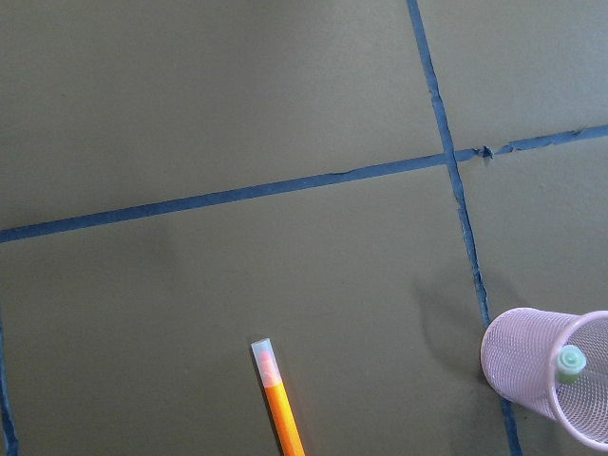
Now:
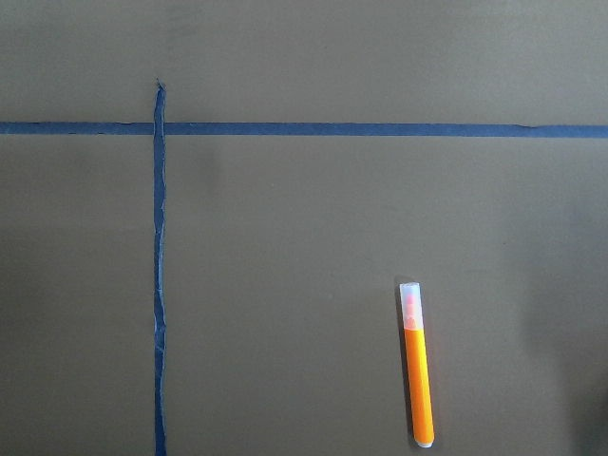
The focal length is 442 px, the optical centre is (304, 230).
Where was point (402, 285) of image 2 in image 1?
[254, 344]
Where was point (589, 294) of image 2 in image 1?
[431, 315]
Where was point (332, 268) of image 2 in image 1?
[182, 342]
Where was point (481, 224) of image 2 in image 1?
[317, 270]
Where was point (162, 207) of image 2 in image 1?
out of view
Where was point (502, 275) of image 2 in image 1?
[347, 314]
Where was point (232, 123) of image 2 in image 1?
[59, 221]
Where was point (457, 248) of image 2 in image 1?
[300, 297]
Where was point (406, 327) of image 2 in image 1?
[265, 385]
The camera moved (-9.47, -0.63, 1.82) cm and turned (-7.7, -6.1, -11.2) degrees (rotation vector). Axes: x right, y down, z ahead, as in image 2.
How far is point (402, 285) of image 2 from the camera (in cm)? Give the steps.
Same point in image 1: (254, 344)
Lens distortion: small
With the camera's turn undone = (254, 344) rotated by (7.7, 6.1, 11.2) degrees = (287, 275)
Parallax in x = 287 - 402 = -115 px
Pixels from centre = 287 - 304 = -17 px
Depth = (focal length × move right - pixels from centre × move ahead) / parallax = (442 × (-9.47) - (-17) × 1.82) / (-115) = (-4185.74 - (-30.94)) / (-115) = -4154.8 / (-115) = 36.1 cm
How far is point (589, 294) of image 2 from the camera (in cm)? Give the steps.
Same point in image 1: (431, 315)
Lens distortion: small
With the camera's turn undone = (431, 315) rotated by (7.7, 6.1, 11.2) degrees = (467, 285)
Parallax in x = 467 - 589 = -122 px
Pixels from centre = 467 - 304 = 163 px
Depth = (focal length × move right - pixels from centre × move ahead) / parallax = (442 × (-9.47) - 163 × 1.82) / (-122) = (-4185.74 - 296.66) / (-122) = -4482.4 / (-122) = 36.7 cm
